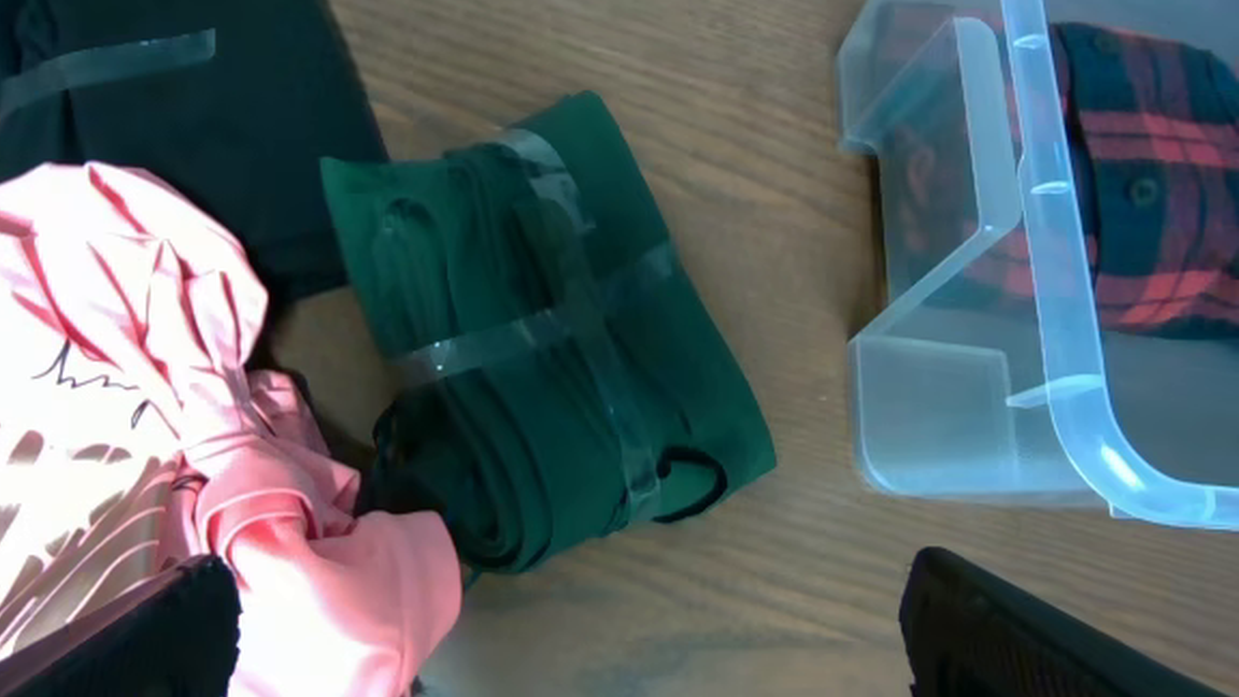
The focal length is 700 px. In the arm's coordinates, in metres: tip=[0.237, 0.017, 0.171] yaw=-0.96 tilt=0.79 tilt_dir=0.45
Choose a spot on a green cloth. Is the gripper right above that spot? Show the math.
Green cloth: pixel (461, 250)
Spot straight below the gripper: (483, 580)
Offset right in the picture: about -0.013 m
Offset up in the picture: about 0.109 m
Picture right, in the arm's axes = (cos(yaw), sin(yaw)) = (cos(-0.96), sin(-0.96)) = (0.574, -0.819)
Picture up, in the arm's axes = (-sin(yaw), cos(yaw)) = (0.819, 0.574)
Move = offset right * picture right + offset up * picture up = -0.013 * (0.574, -0.819) + 0.109 * (0.819, 0.574) = (0.082, 0.073) m
Target = tip + move = (0.237, 0.017) + (0.082, 0.073) = (0.319, 0.090) m
Distance to move = sqrt(0.082^2 + 0.073^2) = 0.110 m
Lined up (within 0.02 m)? 0.110 >= 0.02, so no
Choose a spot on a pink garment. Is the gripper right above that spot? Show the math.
Pink garment: pixel (84, 454)
Spot straight below the gripper: (483, 580)
Offset right in the picture: about -0.128 m
Offset up in the picture: about 0.036 m
Picture right, in the arm's axes = (cos(yaw), sin(yaw)) = (cos(-0.96), sin(-0.96)) = (0.574, -0.819)
Picture up, in the arm's axes = (-sin(yaw), cos(yaw)) = (0.819, 0.574)
Move = offset right * picture right + offset up * picture up = -0.128 * (0.574, -0.819) + 0.036 * (0.819, 0.574) = (-0.044, 0.125) m
Target = tip + move = (0.237, 0.017) + (-0.044, 0.125) = (0.193, 0.142) m
Distance to move = sqrt((-0.044)^2 + 0.125^2) = 0.133 m
Lined up (within 0.02 m)? 0.133 >= 0.02, so no
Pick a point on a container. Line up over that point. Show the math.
Container: pixel (1020, 407)
Spot straight below the gripper: (483, 580)
Offset right in the picture: about 0.149 m
Offset up in the picture: about 0.047 m
Picture right, in the arm's axes = (cos(yaw), sin(yaw)) = (cos(-0.96), sin(-0.96)) = (0.574, -0.819)
Picture up, in the arm's axes = (-sin(yaw), cos(yaw)) = (0.819, 0.574)
Move = offset right * picture right + offset up * picture up = 0.149 * (0.574, -0.819) + 0.047 * (0.819, 0.574) = (0.124, -0.095) m
Target = tip + move = (0.237, 0.017) + (0.124, -0.095) = (0.361, -0.078) m
Distance to move = sqrt(0.124^2 + (-0.095)^2) = 0.156 m
Lined up before the move (within 0.02 m)? 0.156 >= 0.02, so no
